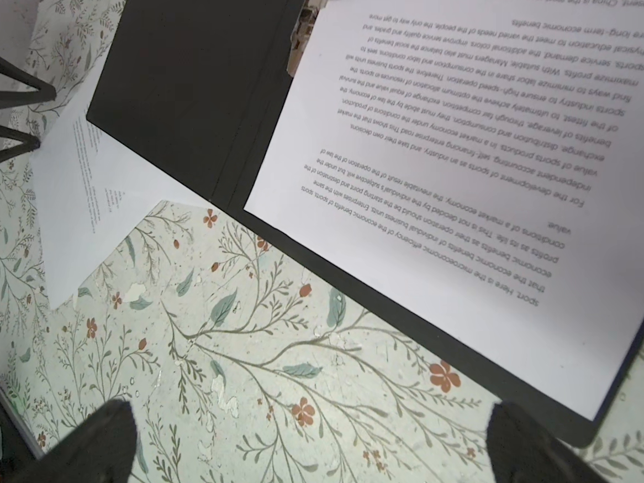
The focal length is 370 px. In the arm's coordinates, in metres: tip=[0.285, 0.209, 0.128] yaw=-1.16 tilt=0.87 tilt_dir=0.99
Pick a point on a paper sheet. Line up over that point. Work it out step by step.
Paper sheet: at (546, 35)
Where the gripper would land: (432, 363)
Offset right in the picture ≈ 0.067 m
Offset up in the picture ≈ 0.144 m
Picture right, in the arm's axes = (cos(yaw), sin(yaw)) = (cos(-1.16), sin(-1.16)) = (0.399, -0.917)
Picture up, in the arm's axes = (-sin(yaw), cos(yaw)) = (0.917, 0.399)
Move = offset right × picture right + offset up × picture up = 0.067 × (0.399, -0.917) + 0.144 × (0.917, 0.399) = (0.159, -0.004) m
Goal = tip + move = (0.285, 0.209) + (0.159, -0.004) = (0.444, 0.205) m
Length of the move = √(0.159² + (-0.004)²) = 0.159 m
Lined up to begin with (within 0.02 m)? 0.159 ≥ 0.02, so no
